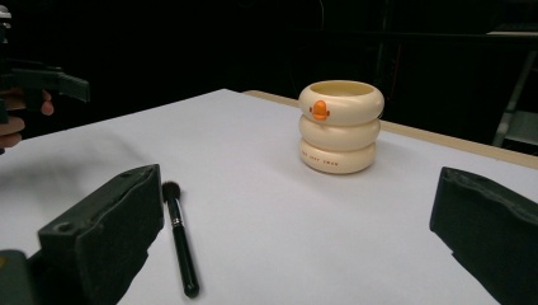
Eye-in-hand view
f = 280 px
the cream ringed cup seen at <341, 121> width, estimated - 9.6 cm
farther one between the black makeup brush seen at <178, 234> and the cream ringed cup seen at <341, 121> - The cream ringed cup
